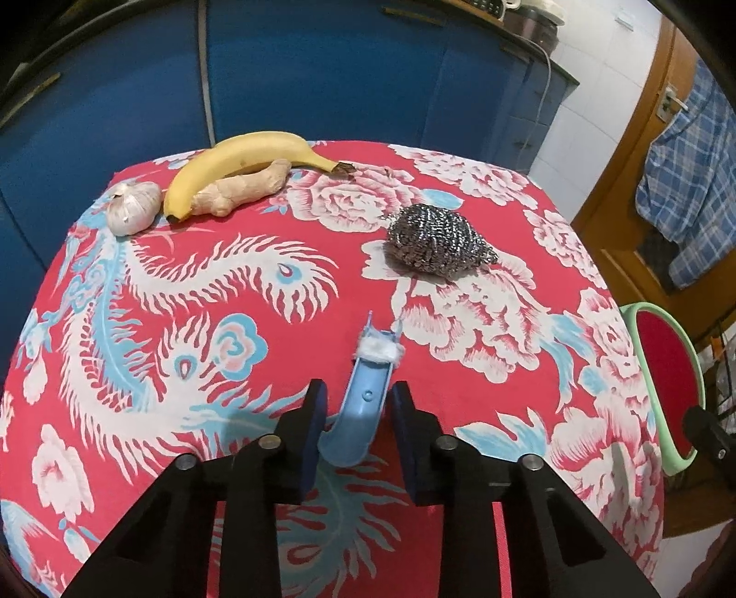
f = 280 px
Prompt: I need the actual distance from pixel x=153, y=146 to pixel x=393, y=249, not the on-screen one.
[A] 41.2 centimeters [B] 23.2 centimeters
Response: A

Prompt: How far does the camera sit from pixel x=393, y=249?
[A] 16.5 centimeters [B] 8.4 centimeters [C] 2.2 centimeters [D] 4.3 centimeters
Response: A

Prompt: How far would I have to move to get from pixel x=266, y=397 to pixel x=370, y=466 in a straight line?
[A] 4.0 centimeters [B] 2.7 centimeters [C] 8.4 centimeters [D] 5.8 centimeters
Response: D

